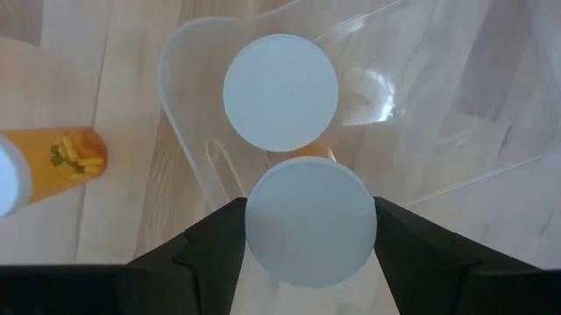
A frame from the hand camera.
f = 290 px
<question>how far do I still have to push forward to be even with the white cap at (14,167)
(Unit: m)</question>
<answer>Around 0.025 m to go.</answer>
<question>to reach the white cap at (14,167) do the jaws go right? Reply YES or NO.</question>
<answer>NO</answer>
